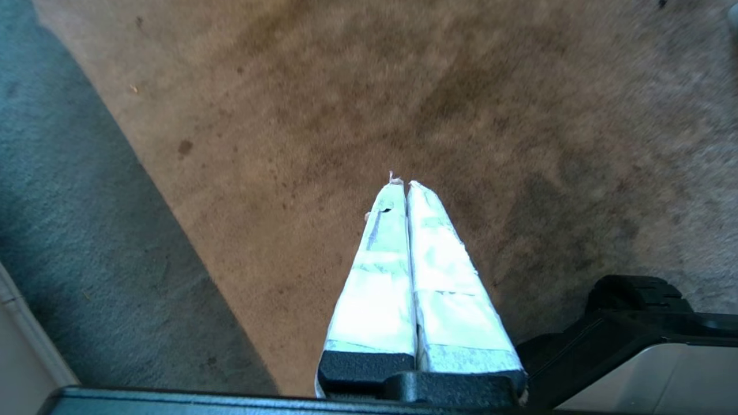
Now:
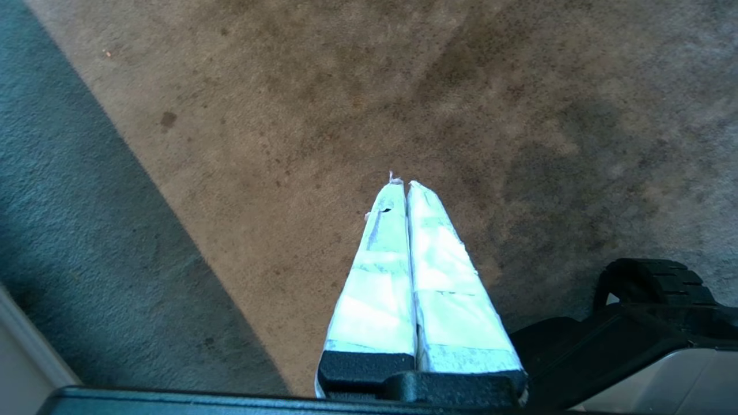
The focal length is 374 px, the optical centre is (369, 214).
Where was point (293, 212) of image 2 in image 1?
[297, 233]
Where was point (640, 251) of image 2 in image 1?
[625, 270]
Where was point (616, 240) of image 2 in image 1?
[602, 260]
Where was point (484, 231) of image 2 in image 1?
[477, 251]
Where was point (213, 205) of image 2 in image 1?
[222, 226]
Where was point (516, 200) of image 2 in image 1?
[506, 222]
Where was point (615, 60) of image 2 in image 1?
[589, 96]
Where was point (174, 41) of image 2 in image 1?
[195, 79]
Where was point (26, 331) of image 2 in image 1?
[42, 341]
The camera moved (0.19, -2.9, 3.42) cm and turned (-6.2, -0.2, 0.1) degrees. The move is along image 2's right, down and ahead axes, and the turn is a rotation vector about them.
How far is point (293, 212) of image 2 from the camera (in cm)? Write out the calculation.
Match in image 1: (297, 233)
Lens distortion: small
Corrected for the turn = (297, 233) rotated by (6.2, 0.2, -0.1) degrees = (298, 193)
Shift in y = 193 − 212 = -19 px
Pixels from centre = 193 − 214 = -21 px
Depth = (focal length × move down − pixels from centre × move ahead) / shift = (374 × (-2.9) − (-21) × 3.42) / (-19) = (-1084.6 − (-71.82)) / (-19) = -1012.78 / (-19) = 53.3 cm
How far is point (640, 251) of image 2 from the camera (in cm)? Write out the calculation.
Match in image 1: (625, 270)
Lens distortion: small
Corrected for the turn = (625, 270) rotated by (6.2, 0.2, -0.1) degrees = (624, 229)
Shift in y = 229 − 251 = -22 px
Pixels from centre = 229 − 214 = 15 px
Depth = (focal length × move down − pixels from centre × move ahead) / shift = (374 × (-2.9) − 15 × 3.42) / (-22) = (-1084.6 − 51.3) / (-22) = -1135.9 / (-22) = 51.6 cm
